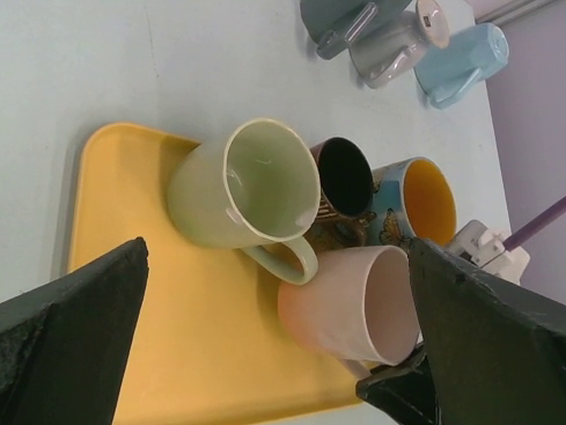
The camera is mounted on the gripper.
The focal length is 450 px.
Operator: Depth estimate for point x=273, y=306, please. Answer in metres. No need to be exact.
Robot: About 0.40 metres.
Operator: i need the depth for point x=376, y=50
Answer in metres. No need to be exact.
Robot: About 0.53 metres.
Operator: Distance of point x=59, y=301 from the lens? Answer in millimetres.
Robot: About 94 millimetres.
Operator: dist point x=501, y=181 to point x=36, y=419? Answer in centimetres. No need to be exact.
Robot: About 83 centimetres.
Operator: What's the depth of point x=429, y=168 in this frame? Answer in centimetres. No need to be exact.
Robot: About 40 centimetres.
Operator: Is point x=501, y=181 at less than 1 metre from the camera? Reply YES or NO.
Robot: YES.
